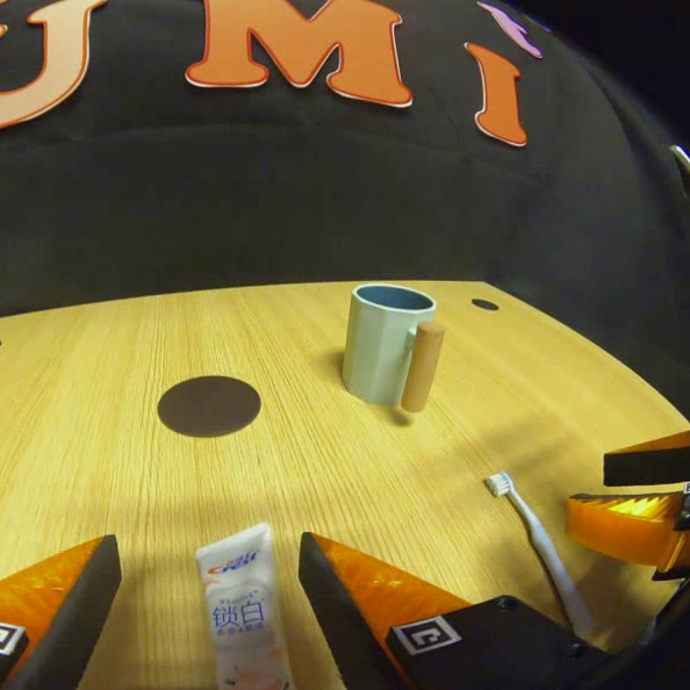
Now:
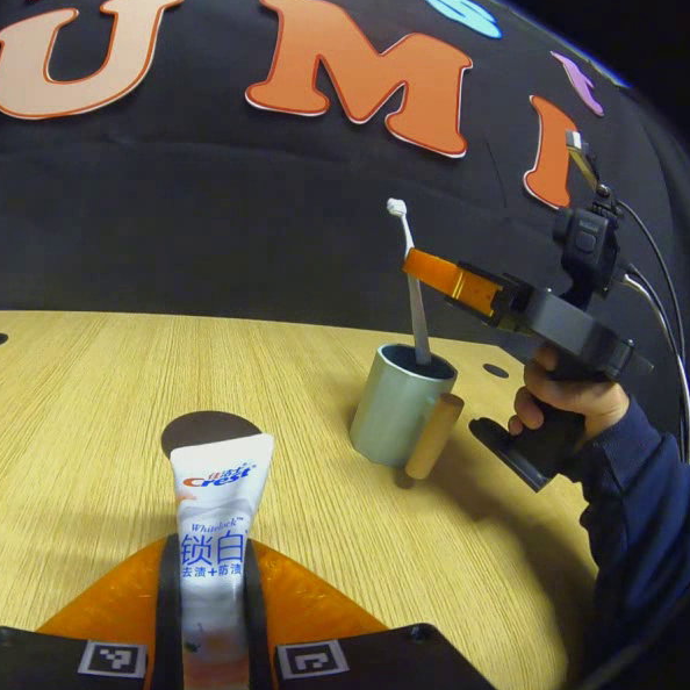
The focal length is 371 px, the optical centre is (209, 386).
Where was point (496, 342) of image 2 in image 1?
[482, 278]
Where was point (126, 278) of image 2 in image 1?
[103, 268]
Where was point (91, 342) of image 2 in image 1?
[79, 333]
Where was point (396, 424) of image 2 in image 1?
[384, 362]
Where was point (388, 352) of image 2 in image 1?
[364, 293]
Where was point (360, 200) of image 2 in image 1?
[318, 158]
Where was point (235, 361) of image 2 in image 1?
[221, 329]
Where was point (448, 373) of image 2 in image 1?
[425, 303]
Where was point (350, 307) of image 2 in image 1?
[331, 263]
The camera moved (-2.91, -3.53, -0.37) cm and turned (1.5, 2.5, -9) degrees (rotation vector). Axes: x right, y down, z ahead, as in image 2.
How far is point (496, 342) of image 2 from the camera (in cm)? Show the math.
In image 1: (482, 278)
Lens distortion: too large to triangulate
Depth ≈ 67.5 cm
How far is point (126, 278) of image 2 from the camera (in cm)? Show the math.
In image 1: (103, 268)
Lens distortion: too large to triangulate
Depth ≈ 60.3 cm
